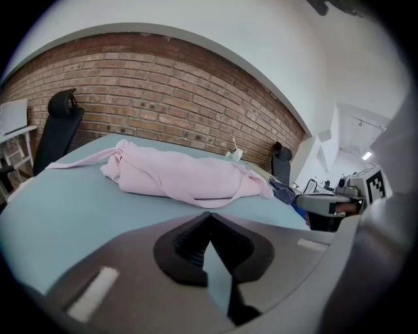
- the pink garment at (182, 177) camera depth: 0.231 meters
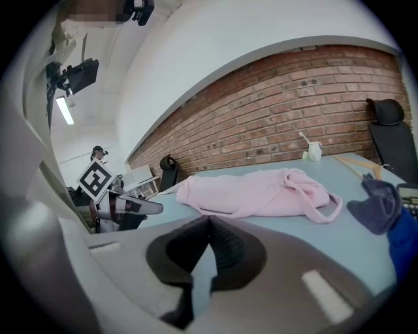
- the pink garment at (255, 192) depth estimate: 0.245 meters
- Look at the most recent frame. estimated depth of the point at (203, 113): 0.774 meters
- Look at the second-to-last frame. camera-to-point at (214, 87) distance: 0.555 meters
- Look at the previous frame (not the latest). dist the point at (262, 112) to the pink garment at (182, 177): 0.905 meters
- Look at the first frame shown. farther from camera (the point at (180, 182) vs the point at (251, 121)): the point at (251, 121)
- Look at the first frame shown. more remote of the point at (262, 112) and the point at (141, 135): the point at (262, 112)
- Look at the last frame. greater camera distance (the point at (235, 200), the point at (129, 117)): the point at (129, 117)
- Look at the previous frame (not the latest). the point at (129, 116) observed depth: 0.475 meters
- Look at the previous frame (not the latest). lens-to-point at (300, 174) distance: 1.164 meters
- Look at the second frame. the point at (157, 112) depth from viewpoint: 0.927 meters
